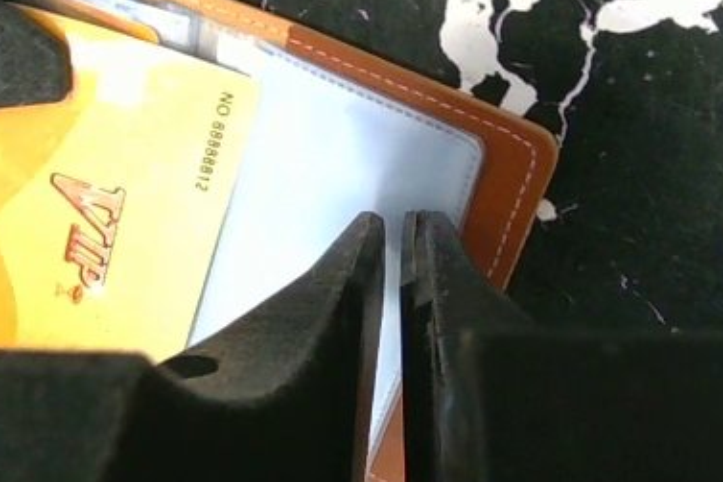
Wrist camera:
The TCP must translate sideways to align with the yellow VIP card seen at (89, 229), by 3 in left.
